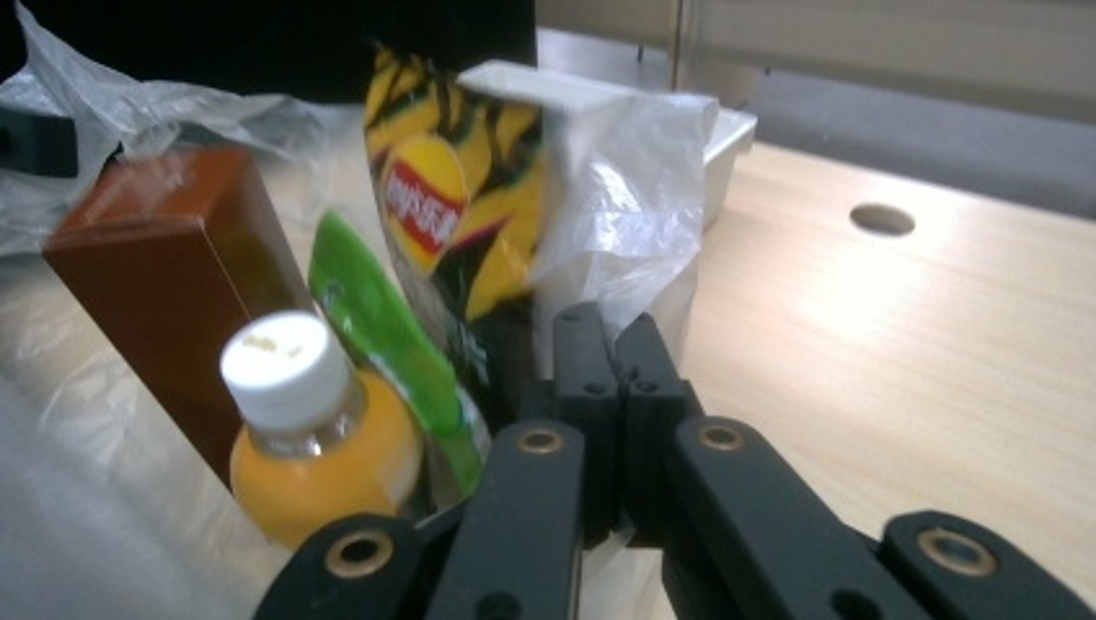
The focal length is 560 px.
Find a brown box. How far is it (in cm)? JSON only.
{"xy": [169, 254], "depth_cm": 17.1}
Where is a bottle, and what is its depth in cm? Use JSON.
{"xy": [324, 463], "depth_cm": 16.0}
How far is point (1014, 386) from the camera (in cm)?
33.6
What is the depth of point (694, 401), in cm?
8.4
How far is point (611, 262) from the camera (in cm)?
12.5
